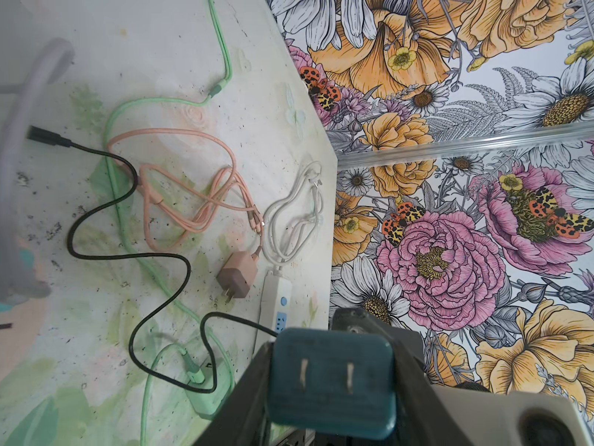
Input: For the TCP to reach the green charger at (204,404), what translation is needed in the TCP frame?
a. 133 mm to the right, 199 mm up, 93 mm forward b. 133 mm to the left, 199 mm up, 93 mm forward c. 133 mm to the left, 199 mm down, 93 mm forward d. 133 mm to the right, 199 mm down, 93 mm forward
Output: c
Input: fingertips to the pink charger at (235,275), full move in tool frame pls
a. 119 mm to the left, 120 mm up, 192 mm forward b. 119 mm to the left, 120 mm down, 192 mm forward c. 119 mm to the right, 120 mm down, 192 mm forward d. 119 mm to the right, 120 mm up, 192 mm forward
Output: b
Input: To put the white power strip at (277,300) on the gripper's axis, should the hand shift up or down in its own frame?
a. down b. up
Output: a
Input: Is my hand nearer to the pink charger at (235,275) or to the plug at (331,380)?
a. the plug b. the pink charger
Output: a
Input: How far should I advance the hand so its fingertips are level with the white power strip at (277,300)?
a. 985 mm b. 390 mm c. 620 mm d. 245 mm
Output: d
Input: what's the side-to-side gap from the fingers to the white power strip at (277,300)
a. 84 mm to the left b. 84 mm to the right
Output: a
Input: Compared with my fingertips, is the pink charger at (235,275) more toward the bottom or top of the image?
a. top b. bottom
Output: a
